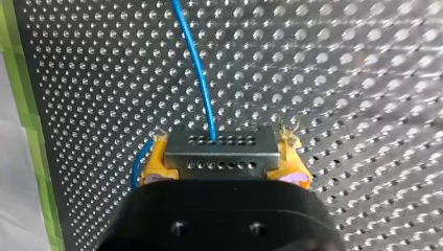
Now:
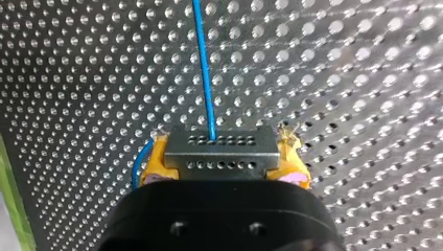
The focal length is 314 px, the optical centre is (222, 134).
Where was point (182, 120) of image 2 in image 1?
hidden
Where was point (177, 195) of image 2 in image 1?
on the gripper
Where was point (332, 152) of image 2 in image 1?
[336, 170]
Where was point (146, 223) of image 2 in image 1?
on the gripper
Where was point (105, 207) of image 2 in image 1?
hidden
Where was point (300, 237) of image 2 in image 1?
on the gripper
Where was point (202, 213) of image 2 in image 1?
on the gripper
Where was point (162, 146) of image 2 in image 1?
on the gripper
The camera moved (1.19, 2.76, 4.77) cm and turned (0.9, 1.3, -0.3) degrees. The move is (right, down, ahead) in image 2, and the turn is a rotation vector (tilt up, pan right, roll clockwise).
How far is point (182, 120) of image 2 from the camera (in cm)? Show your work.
Match in image 1: hidden, so can't triangulate
Estimated depth ≈ 33.8 cm
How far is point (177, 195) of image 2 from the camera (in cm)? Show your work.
Match in image 1: it moves with the camera, so can't triangulate
Estimated depth ≈ 8.7 cm
